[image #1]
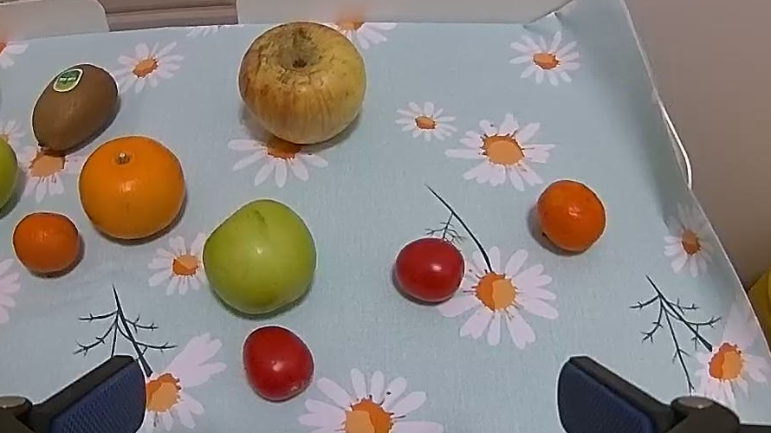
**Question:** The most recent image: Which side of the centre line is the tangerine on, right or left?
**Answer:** Right

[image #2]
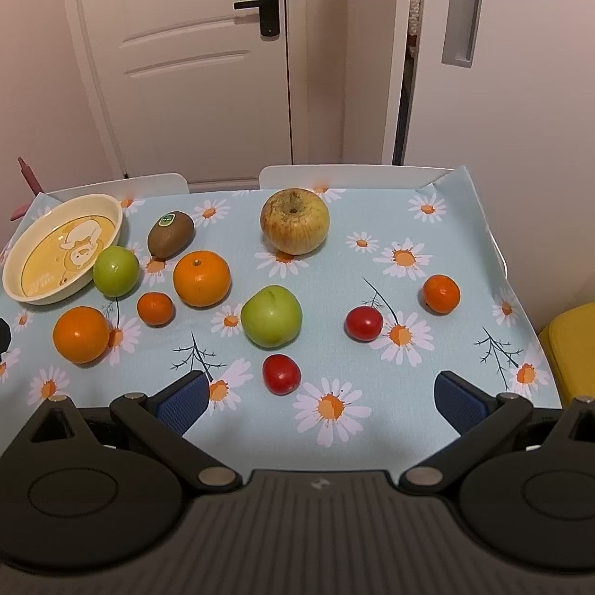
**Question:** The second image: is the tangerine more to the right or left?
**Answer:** Right

